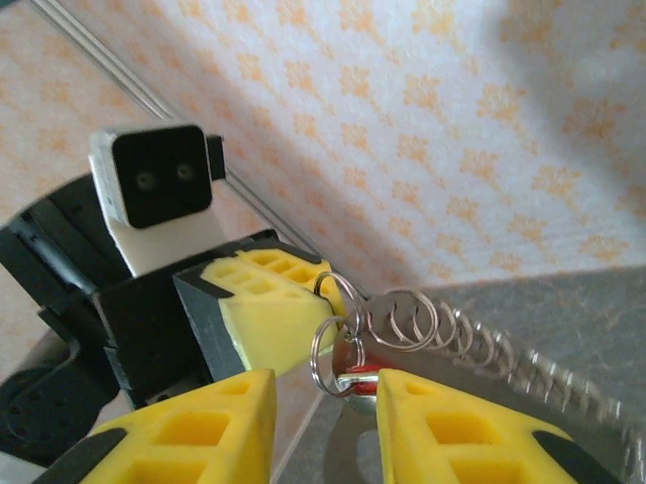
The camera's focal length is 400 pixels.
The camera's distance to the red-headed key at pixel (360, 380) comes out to 12.9 cm.
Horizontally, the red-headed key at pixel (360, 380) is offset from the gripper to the right.
